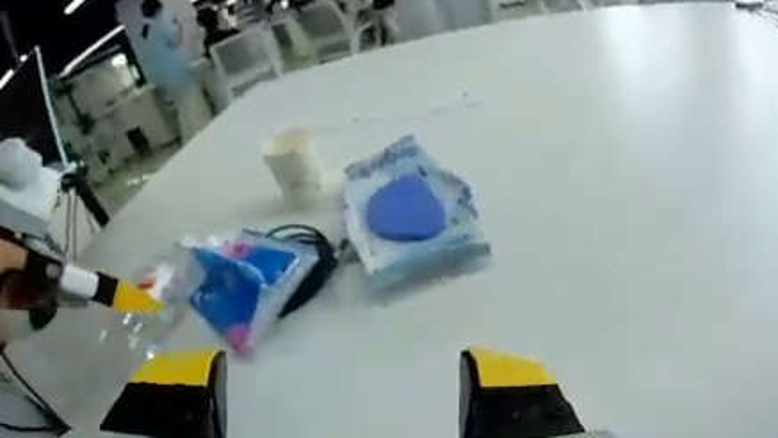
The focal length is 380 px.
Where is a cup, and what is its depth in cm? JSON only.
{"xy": [287, 152], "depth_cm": 42.5}
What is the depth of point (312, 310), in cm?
31.6
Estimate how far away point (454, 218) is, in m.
0.34
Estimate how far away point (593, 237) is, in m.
0.26
